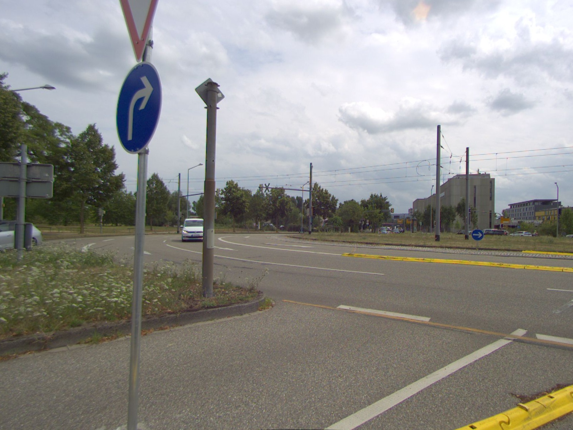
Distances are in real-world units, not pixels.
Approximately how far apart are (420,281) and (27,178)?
11.5 m

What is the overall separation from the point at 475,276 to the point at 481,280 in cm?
48

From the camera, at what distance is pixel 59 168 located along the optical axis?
122 feet

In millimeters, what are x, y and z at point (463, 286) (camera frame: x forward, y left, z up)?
(7536, -3870, -1508)

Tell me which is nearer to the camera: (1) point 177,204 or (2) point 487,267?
(2) point 487,267

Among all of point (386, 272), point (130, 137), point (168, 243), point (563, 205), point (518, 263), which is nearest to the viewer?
point (130, 137)

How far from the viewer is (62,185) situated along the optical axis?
116ft

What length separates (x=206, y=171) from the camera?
630 centimetres

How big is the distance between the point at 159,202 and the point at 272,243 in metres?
47.5

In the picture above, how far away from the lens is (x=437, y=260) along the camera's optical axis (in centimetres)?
1193

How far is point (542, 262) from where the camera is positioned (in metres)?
11.3

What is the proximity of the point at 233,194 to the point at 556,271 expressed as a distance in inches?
2215

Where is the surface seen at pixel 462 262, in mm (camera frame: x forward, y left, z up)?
(11582, -5918, -1528)

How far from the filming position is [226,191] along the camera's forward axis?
2518 inches

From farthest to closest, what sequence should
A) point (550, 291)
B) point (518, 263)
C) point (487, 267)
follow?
1. point (518, 263)
2. point (487, 267)
3. point (550, 291)

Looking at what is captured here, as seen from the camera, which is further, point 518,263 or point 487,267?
point 518,263

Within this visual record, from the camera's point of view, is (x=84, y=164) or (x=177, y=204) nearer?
(x=84, y=164)

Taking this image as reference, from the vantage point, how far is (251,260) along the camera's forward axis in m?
11.8

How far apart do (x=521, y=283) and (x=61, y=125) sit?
40967 mm

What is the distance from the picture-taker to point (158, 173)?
62.0m

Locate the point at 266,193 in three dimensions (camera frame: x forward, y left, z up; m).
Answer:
(72.29, 3.97, 4.13)

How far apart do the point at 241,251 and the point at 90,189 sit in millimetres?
33207

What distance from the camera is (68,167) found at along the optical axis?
120ft
